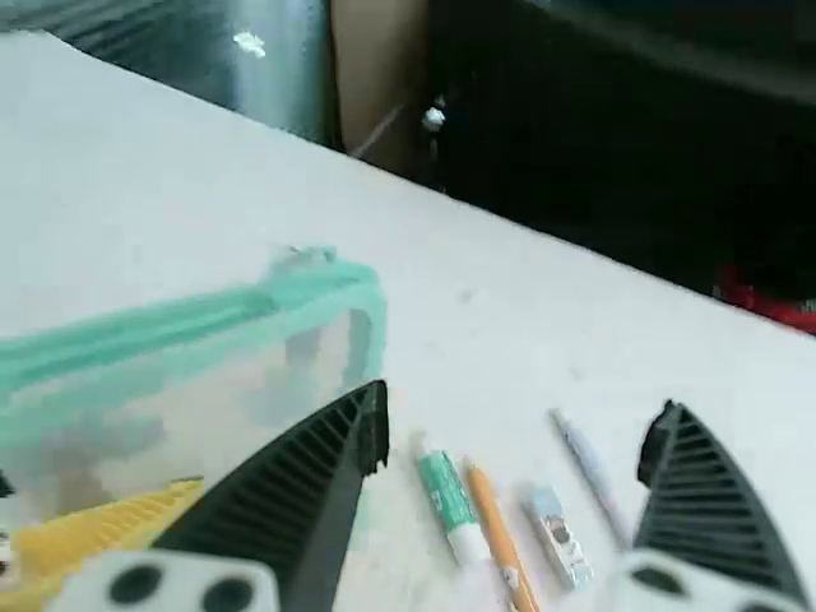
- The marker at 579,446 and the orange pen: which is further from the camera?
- the marker
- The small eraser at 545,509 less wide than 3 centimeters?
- yes
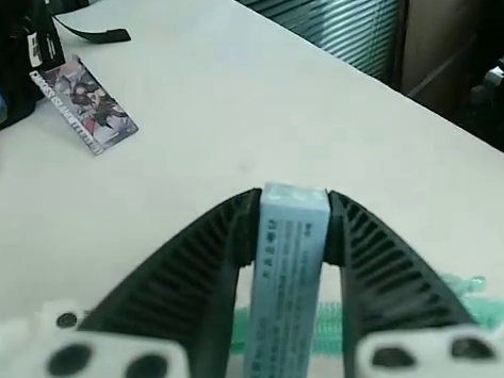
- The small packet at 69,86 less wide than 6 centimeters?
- yes
